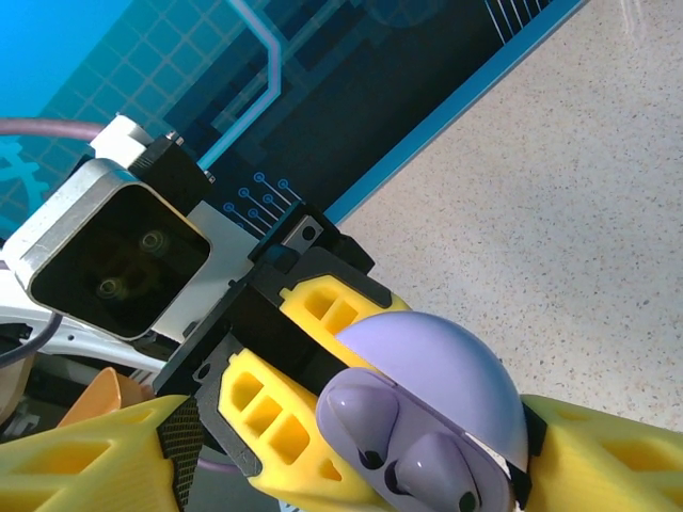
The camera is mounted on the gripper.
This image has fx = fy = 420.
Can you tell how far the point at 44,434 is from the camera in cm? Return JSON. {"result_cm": 7.1}
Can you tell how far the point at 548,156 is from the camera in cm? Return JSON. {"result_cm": 51.9}
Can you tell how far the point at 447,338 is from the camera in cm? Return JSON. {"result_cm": 8.4}
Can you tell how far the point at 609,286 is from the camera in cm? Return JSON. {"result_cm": 39.9}
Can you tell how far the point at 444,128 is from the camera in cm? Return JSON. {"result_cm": 66.8}
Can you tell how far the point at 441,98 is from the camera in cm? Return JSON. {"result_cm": 72.0}
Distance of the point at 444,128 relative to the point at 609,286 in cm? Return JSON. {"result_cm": 37.0}
